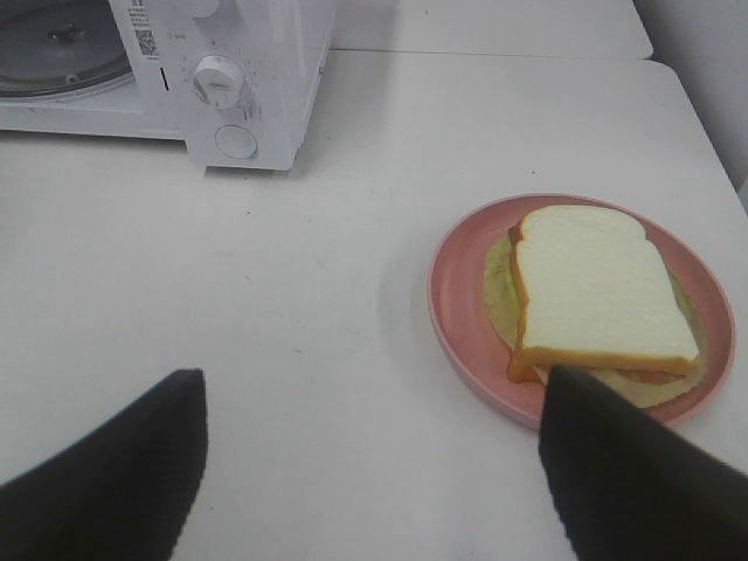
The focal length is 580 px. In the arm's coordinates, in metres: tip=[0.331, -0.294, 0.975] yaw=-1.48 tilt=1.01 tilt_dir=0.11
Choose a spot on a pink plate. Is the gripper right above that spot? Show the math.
Pink plate: pixel (459, 307)
Spot straight below the gripper: below the image
Offset right in the image ≈ 0.068 m
Offset up in the image ≈ 0.184 m
Image right, in the arm's axes = (cos(yaw), sin(yaw)) = (cos(-1.48), sin(-1.48)) = (0.091, -0.996)
Image up, in the arm's axes = (-sin(yaw), cos(yaw)) = (0.996, 0.091)
Move = offset right × image right + offset up × image up = 0.068 × (0.091, -0.996) + 0.184 × (0.996, 0.091) = (0.189, -0.051) m
Goal = tip + move = (0.331, -0.294) + (0.189, -0.051) = (0.520, -0.345) m
Distance to move = √(0.189² + (-0.051)²) = 0.196 m
Lined up (within 0.02 m)? 0.196 ≥ 0.02, so no
